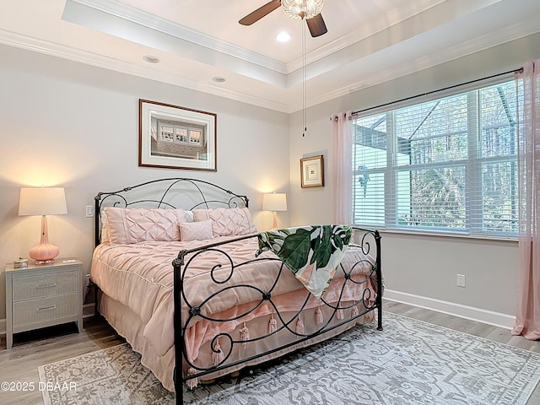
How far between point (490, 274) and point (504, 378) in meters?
1.22

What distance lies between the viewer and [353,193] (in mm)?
4270

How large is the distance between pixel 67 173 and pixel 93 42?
1.30 metres

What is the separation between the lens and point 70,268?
9.43ft

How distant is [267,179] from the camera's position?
16.3ft

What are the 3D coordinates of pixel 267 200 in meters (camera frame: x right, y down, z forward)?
(-0.03, -0.03, 4.71)

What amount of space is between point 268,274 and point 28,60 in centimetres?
309

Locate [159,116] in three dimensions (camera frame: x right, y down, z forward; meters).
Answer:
(-1.33, -1.03, 3.88)

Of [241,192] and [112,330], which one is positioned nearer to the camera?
[112,330]

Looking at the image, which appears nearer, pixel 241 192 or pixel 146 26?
pixel 146 26

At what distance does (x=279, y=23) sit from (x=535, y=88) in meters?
2.37

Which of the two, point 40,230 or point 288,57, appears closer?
point 40,230

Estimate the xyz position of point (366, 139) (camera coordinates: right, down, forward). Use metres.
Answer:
(1.26, -0.82, 4.19)

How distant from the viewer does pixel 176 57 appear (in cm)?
344

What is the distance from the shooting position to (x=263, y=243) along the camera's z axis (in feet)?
6.64

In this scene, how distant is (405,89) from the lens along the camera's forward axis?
3740 mm

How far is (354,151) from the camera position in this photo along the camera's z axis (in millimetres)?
4219

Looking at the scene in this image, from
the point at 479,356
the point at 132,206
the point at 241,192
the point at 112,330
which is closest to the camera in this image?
the point at 479,356

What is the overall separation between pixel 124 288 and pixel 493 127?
3.53 meters

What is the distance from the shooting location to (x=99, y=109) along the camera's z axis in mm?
3457

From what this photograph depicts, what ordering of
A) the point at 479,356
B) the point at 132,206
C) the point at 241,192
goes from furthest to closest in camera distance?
the point at 241,192 > the point at 132,206 > the point at 479,356

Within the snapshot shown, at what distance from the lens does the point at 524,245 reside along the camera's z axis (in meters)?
2.75

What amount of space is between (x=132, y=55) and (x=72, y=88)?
2.28ft
